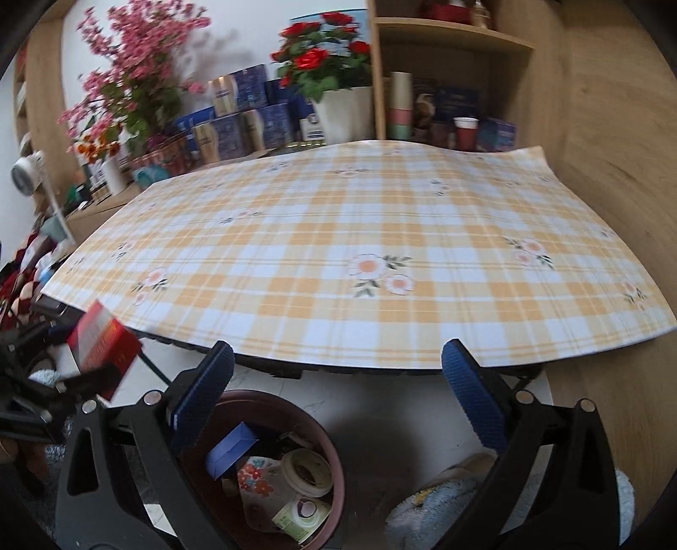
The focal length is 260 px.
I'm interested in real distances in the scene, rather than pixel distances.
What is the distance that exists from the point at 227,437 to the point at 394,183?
1.641ft

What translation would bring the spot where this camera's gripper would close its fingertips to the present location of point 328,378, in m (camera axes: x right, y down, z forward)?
(-0.029, 0.260, 0.551)

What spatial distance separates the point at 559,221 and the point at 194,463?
2.267 feet

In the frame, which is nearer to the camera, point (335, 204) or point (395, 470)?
point (335, 204)

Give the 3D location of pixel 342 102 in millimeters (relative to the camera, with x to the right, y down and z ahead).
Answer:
(8, -422, 554)

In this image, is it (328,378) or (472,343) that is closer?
(472,343)

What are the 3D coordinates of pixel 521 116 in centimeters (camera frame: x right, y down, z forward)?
(52.4, -44.4, 51.4)

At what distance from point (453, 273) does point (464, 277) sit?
0.038 feet

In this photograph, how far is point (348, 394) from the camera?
2.094 feet

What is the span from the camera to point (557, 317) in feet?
0.581

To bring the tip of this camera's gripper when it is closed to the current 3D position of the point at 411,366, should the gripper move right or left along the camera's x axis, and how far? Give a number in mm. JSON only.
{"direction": "right", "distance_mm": 50}

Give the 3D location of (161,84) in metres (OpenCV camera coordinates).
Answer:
(-0.766, -0.804, 0.703)

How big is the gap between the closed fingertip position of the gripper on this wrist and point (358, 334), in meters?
0.069

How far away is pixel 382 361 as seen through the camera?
175 millimetres

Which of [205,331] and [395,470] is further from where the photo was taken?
[395,470]

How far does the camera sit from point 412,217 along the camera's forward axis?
0.324m

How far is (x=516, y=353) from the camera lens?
0.529ft

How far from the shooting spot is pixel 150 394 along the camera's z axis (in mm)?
65

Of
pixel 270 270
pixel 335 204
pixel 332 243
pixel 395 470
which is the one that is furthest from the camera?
pixel 395 470

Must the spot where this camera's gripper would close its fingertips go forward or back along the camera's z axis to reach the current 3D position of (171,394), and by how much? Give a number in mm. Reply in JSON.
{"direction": "back", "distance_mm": 61}

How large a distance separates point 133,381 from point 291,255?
0.884 meters

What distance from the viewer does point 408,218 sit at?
32.2 centimetres

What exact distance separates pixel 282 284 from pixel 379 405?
0.512 meters

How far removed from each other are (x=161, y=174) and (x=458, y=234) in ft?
3.124

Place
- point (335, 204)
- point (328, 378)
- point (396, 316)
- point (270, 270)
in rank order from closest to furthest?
point (396, 316) → point (270, 270) → point (335, 204) → point (328, 378)

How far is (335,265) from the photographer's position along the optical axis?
0.859ft

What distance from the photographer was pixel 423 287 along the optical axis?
0.227 m
